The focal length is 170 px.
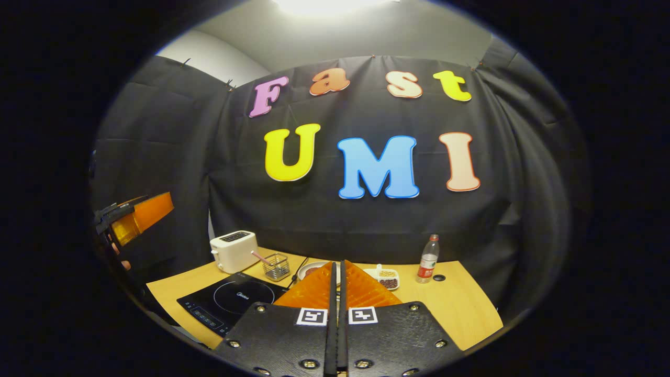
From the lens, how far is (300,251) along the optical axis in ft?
2.736

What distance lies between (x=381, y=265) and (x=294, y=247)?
46.2cm

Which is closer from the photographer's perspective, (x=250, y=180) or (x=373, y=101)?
(x=373, y=101)

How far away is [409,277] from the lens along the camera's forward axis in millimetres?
557

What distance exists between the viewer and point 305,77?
809 mm

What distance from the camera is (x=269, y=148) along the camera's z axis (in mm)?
848

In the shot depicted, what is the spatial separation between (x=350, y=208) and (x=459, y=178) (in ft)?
1.725

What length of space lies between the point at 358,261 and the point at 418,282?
1.045 ft

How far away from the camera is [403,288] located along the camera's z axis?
19.12 inches

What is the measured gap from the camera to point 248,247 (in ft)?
2.126

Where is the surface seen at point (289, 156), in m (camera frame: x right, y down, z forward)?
(-0.241, -0.212, 0.834)

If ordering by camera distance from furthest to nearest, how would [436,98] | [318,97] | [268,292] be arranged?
[318,97] > [436,98] > [268,292]

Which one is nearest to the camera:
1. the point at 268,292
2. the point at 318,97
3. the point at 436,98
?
the point at 268,292

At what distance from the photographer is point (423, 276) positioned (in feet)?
1.612

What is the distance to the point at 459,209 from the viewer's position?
1.949 feet

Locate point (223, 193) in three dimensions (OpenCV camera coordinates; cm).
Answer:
(-72.8, 1.2, 91.5)

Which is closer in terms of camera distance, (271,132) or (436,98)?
(436,98)

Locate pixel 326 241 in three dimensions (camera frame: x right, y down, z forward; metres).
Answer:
(-0.047, 0.270, 0.789)

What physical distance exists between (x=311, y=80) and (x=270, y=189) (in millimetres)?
787

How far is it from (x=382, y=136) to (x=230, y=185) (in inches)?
37.12

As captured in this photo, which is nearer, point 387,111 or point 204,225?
point 387,111

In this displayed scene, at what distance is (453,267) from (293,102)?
50.17 inches

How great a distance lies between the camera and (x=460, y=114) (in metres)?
0.565
